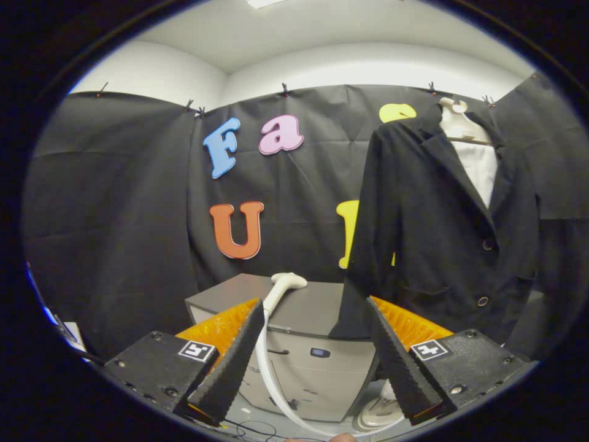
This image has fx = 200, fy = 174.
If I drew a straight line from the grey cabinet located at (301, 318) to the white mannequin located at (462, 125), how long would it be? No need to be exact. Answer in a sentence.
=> A string stretched from the grey cabinet located at (301, 318) to the white mannequin located at (462, 125) would measure 62 cm.
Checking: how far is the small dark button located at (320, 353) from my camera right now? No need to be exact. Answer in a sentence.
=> Looking through the camera, the small dark button located at (320, 353) is about 32 cm away.
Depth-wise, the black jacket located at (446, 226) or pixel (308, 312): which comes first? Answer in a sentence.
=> The nearer to the camera, of the black jacket located at (446, 226) and pixel (308, 312), is the black jacket located at (446, 226).
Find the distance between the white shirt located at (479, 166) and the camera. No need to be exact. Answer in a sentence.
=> The distance from the camera to the white shirt located at (479, 166) is 24 cm.
